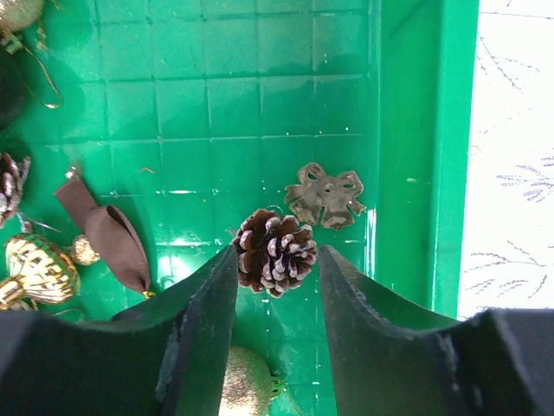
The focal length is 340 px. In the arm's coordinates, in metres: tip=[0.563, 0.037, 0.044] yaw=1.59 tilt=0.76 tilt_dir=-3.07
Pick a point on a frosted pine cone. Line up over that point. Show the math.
Frosted pine cone: pixel (275, 246)
Where the gripper would land: (276, 255)
Offset right in the image ~ 0.000 m
Offset up in the image ~ 0.003 m
Image right, in the arm's axes = (cos(yaw), sin(yaw)) = (cos(1.59), sin(1.59)) = (-0.019, 1.000)
Image up, in the arm's axes = (-sin(yaw), cos(yaw)) = (-1.000, -0.019)
Move = offset right * image right + offset up * image up = 0.000 * (-0.019, 1.000) + 0.003 * (-1.000, -0.019) = (-0.003, 0.000) m
Target = tip + move = (0.563, 0.037) + (-0.003, 0.000) = (0.560, 0.037) m
Distance to move = sqrt((-0.003)**2 + 0.000**2) = 0.003 m
Already lined up (within 0.02 m)? 0.003 < 0.02, so yes
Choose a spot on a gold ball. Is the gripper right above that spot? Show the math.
Gold ball: pixel (246, 381)
Where the gripper would land: (276, 255)
Offset right in the image ~ -0.014 m
Offset up in the image ~ -0.060 m
Image right, in the arm's axes = (cos(yaw), sin(yaw)) = (cos(1.59), sin(1.59)) = (-0.019, 1.000)
Image up, in the arm's axes = (-sin(yaw), cos(yaw)) = (-1.000, -0.019)
Move = offset right * image right + offset up * image up = -0.014 * (-0.019, 1.000) + (-0.060) * (-1.000, -0.019) = (0.060, -0.013) m
Target = tip + move = (0.563, 0.037) + (0.060, -0.013) = (0.623, 0.024) m
Distance to move = sqrt(0.060**2 + (-0.013)**2) = 0.061 m
Lined up (within 0.02 m)? 0.061 >= 0.02, so no
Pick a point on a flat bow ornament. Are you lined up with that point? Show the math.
Flat bow ornament: pixel (325, 195)
Where the gripper would land: (276, 255)
Offset right in the image ~ 0.023 m
Offset up in the image ~ 0.025 m
Image right, in the arm's axes = (cos(yaw), sin(yaw)) = (cos(1.59), sin(1.59)) = (-0.019, 1.000)
Image up, in the arm's axes = (-sin(yaw), cos(yaw)) = (-1.000, -0.019)
Move = offset right * image right + offset up * image up = 0.023 * (-0.019, 1.000) + 0.025 * (-1.000, -0.019) = (-0.025, 0.023) m
Target = tip + move = (0.563, 0.037) + (-0.025, 0.023) = (0.538, 0.060) m
Distance to move = sqrt((-0.025)**2 + 0.023**2) = 0.034 m
Lined up (within 0.02 m)? 0.034 >= 0.02, so no
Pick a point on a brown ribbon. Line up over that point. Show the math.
Brown ribbon: pixel (108, 234)
Where the gripper would land: (276, 255)
Offset right in the image ~ -0.080 m
Offset up in the image ~ 0.008 m
Image right, in the arm's axes = (cos(yaw), sin(yaw)) = (cos(1.59), sin(1.59)) = (-0.019, 1.000)
Image up, in the arm's axes = (-sin(yaw), cos(yaw)) = (-1.000, -0.019)
Move = offset right * image right + offset up * image up = -0.080 * (-0.019, 1.000) + 0.008 * (-1.000, -0.019) = (-0.006, -0.080) m
Target = tip + move = (0.563, 0.037) + (-0.006, -0.080) = (0.557, -0.043) m
Distance to move = sqrt((-0.006)**2 + (-0.080)**2) = 0.080 m
Already lined up (within 0.02 m)? 0.080 >= 0.02, so no
